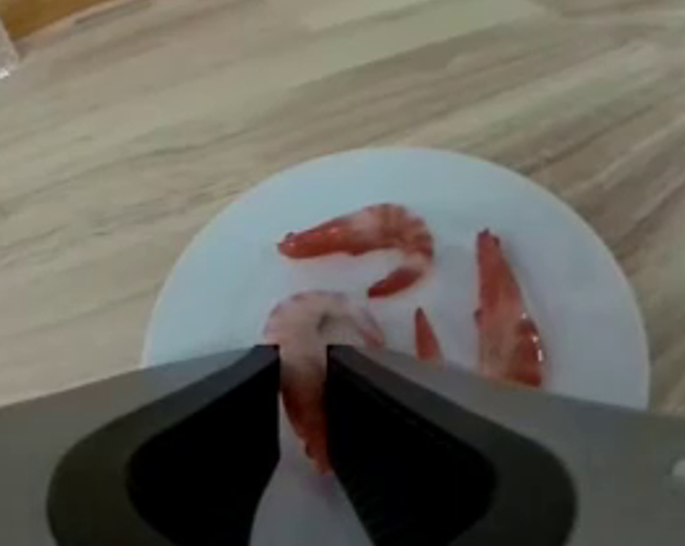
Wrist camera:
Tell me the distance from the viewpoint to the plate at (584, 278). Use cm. Around 12.3 cm.
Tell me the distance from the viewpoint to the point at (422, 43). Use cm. Around 24.6 cm.
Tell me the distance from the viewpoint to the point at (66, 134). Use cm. Around 23.3 cm.
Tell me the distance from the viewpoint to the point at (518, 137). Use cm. Around 18.0 cm.
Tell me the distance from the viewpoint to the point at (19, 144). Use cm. Around 23.4 cm.
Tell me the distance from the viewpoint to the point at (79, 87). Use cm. Around 27.7 cm.
